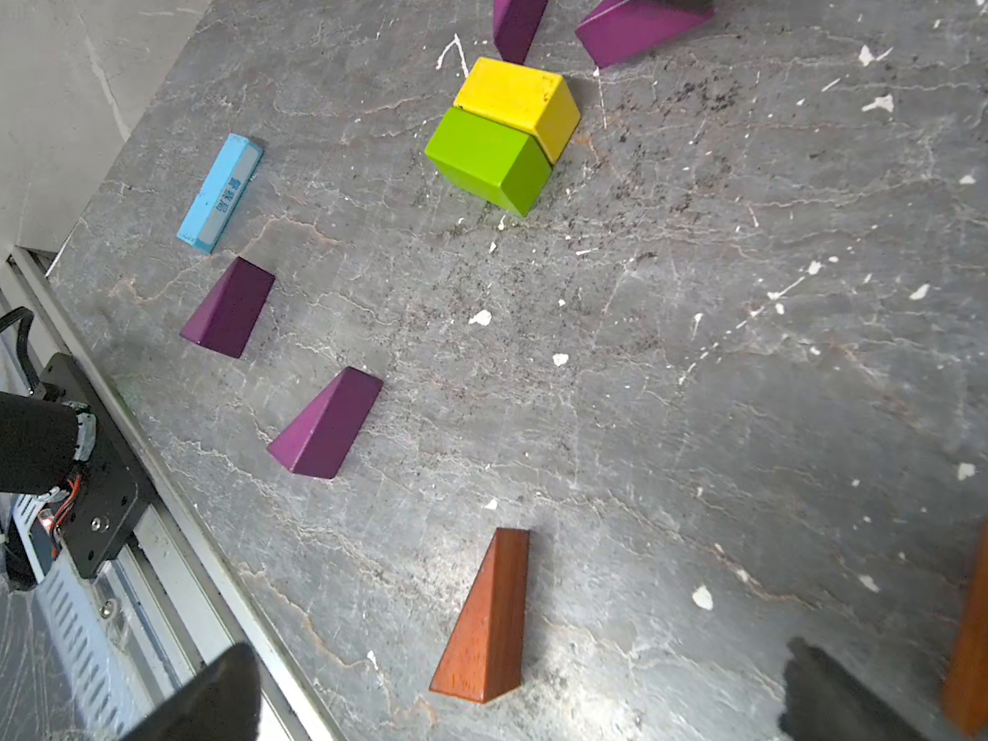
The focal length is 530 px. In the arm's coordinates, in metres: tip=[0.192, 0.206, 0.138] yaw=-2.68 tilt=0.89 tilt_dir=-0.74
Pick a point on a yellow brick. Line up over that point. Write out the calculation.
Yellow brick: pixel (509, 94)
Spot straight below the gripper: (670, 620)
Error right in the image ≈ -0.055 m
Error up in the image ≈ 0.232 m
Image right, in the arm's axes = (cos(yaw), sin(yaw)) = (cos(-2.68), sin(-2.68)) = (-0.895, -0.445)
Image up, in the arm's axes = (-sin(yaw), cos(yaw)) = (0.445, -0.895)
Move = error right × image right + error up × image up = -0.055 × (-0.895, -0.445) + 0.232 × (0.445, -0.895) = (0.152, -0.183) m
New position = tip + move = (0.192, 0.206) + (0.152, -0.183) = (0.344, 0.023) m
Length of the move = √(0.152² + (-0.183)²) = 0.238 m
Lined up already (within 0.02 m)? 0.238 ≥ 0.02, so no
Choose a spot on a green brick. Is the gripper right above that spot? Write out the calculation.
Green brick: pixel (488, 156)
Spot straight below the gripper: (670, 620)
Error right in the image ≈ -0.068 m
Error up in the image ≈ 0.200 m
Image right, in the arm's axes = (cos(yaw), sin(yaw)) = (cos(-2.68), sin(-2.68)) = (-0.895, -0.445)
Image up, in the arm's axes = (-sin(yaw), cos(yaw)) = (0.445, -0.895)
Move = error right × image right + error up × image up = -0.068 × (-0.895, -0.445) + 0.200 × (0.445, -0.895) = (0.150, -0.149) m
New position = tip + move = (0.192, 0.206) + (0.150, -0.149) = (0.342, 0.057) m
Length of the move = √(0.150² + (-0.149)²) = 0.211 m
Lined up (within 0.02 m)? 0.211 ≥ 0.02, so no
